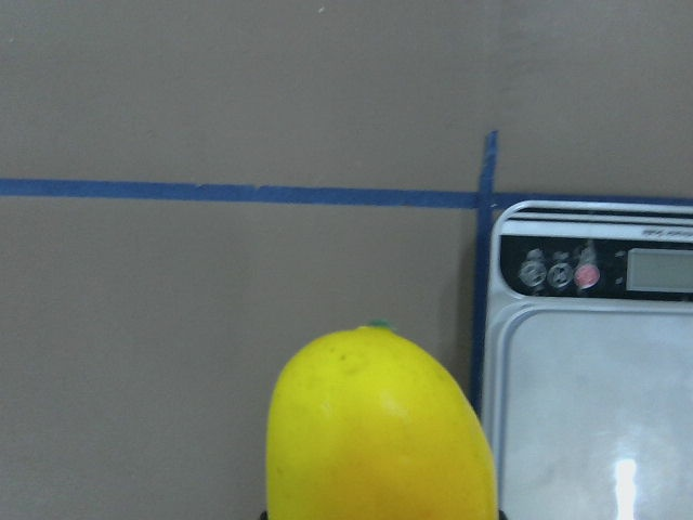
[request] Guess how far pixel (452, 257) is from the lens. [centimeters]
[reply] 29.4 cm
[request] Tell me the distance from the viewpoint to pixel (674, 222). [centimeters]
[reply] 27.2 cm
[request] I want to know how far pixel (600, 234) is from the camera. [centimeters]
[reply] 27.2 cm
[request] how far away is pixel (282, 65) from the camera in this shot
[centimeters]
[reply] 29.5 cm
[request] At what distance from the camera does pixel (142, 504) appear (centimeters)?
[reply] 29.1 cm
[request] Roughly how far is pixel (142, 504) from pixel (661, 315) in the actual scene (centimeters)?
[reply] 30.9 cm
